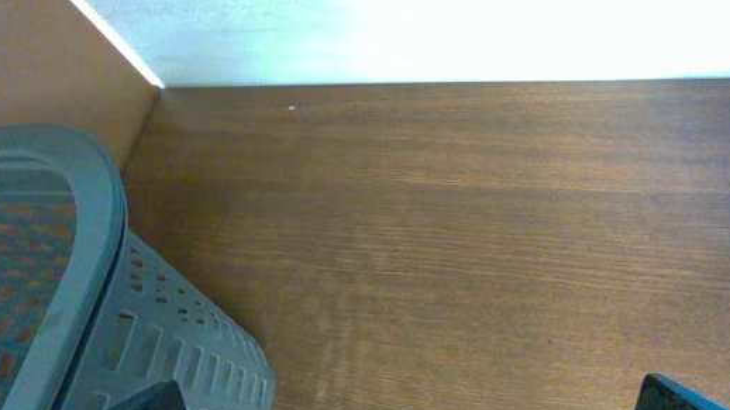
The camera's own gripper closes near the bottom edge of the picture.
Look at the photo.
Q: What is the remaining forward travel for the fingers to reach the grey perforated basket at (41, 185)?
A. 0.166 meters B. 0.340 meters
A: A
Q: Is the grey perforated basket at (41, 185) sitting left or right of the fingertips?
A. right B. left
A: B
